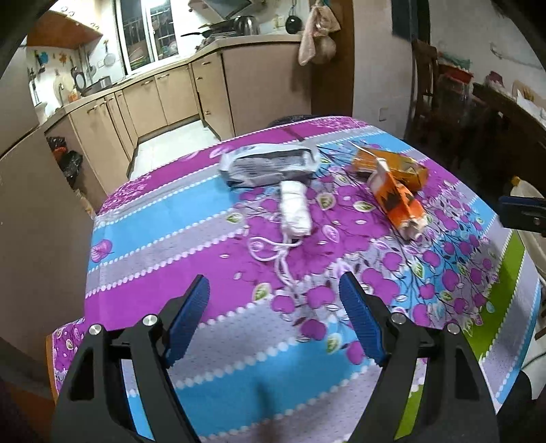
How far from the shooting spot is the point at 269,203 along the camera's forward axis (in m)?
0.242

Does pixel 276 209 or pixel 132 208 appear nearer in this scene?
pixel 276 209

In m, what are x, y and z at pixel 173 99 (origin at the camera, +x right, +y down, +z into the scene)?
(-1.172, -1.451, 1.885)

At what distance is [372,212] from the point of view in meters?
0.222

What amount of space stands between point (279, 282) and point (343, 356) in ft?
0.269

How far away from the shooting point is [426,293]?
0.488ft

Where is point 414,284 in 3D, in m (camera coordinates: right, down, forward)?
(0.130, 0.055, 0.157)

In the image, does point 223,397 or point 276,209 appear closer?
point 223,397

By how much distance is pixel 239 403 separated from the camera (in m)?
0.107

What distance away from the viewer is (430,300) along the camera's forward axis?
0.143 m

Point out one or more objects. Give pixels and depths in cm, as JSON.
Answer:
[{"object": "grey-white plastic package", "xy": [270, 163], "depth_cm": 25.2}, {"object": "orange carton", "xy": [398, 200], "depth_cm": 18.9}, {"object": "flattened orange-yellow box", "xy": [398, 163], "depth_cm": 23.0}]

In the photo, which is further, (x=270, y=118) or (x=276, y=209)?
(x=270, y=118)

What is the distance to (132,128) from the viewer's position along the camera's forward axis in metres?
1.784

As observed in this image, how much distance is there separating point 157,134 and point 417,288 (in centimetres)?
268.6

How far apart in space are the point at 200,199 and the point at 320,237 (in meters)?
0.159

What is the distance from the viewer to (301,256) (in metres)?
0.191

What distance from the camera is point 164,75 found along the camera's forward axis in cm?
163.6

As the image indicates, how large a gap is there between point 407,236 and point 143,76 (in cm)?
264.2
